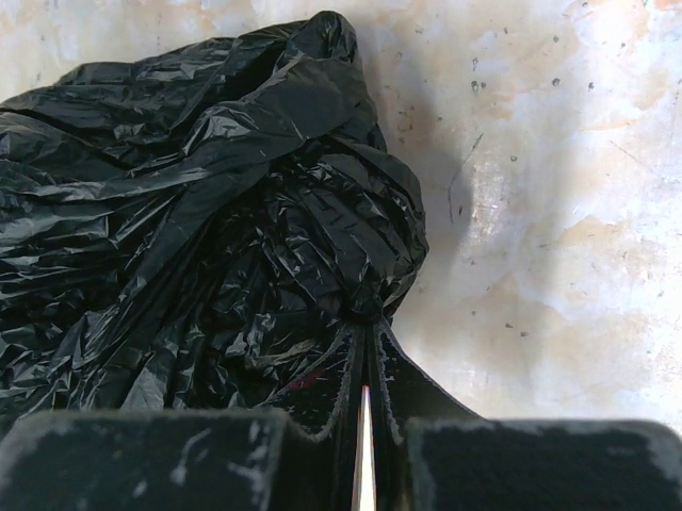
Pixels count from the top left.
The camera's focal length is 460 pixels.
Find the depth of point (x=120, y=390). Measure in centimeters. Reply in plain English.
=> Looking through the camera, point (x=120, y=390) is about 13.7 cm away.
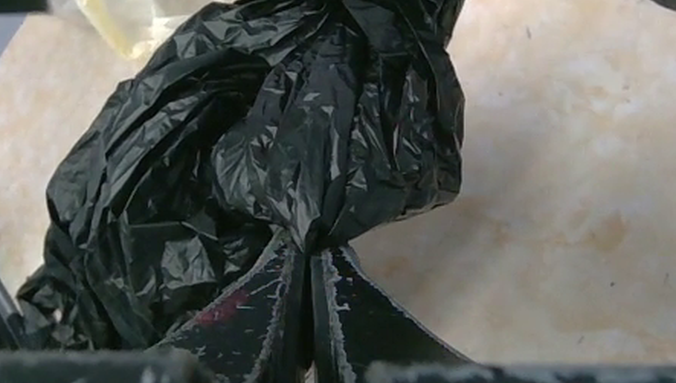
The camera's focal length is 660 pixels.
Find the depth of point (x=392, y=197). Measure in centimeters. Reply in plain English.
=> Looking through the camera, point (x=392, y=197) is about 13.3 cm away.
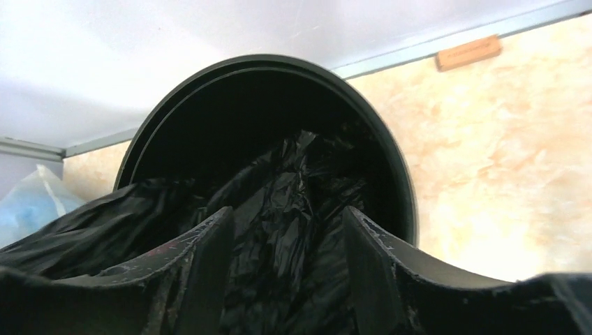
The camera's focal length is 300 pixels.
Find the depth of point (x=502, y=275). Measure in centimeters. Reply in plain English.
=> Looking through the camera, point (x=502, y=275) is about 36.1 cm away.
